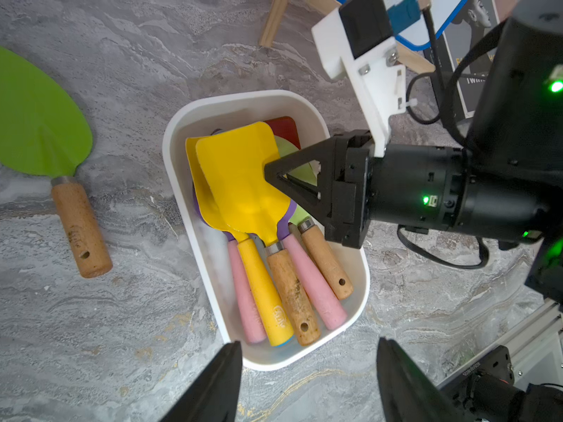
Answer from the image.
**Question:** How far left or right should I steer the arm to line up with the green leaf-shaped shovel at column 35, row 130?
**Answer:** 243mm to the left, more or less.

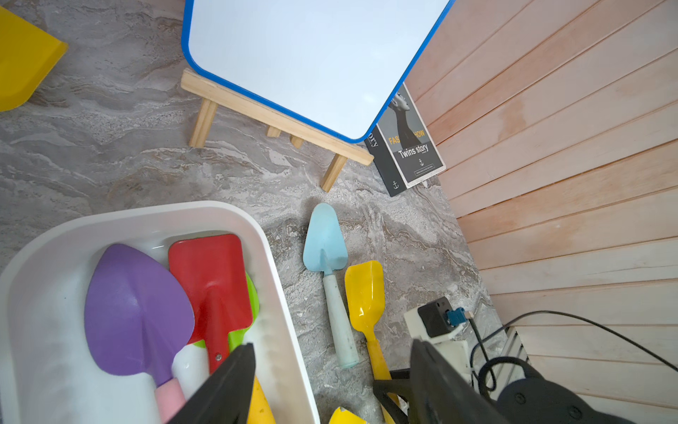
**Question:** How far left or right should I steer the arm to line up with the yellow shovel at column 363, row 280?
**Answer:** 44mm to the right, more or less.

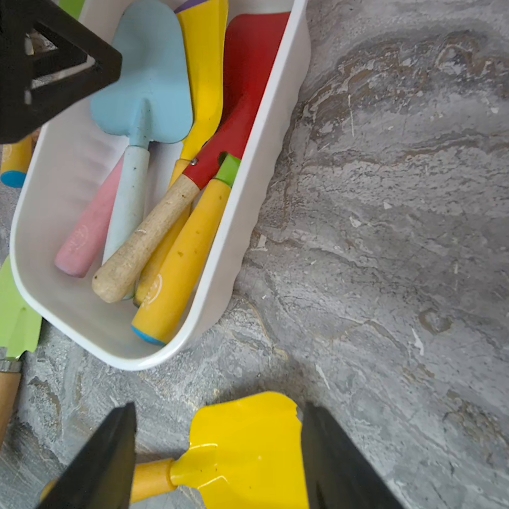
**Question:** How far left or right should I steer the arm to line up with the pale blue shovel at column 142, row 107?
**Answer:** 59mm to the left, more or less.

